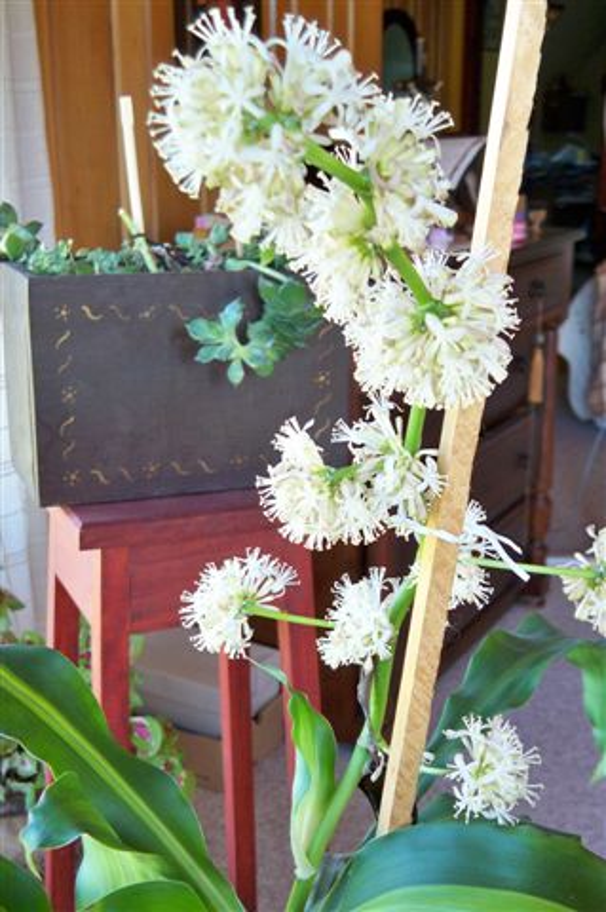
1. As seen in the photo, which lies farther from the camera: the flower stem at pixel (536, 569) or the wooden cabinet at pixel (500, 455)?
the wooden cabinet
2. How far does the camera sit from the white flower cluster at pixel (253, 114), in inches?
about 32.9 inches
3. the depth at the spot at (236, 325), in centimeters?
about 134.2 centimeters
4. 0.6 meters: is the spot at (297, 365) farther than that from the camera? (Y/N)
Y
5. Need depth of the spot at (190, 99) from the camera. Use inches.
about 32.9 inches
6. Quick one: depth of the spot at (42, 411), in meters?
about 1.321 meters
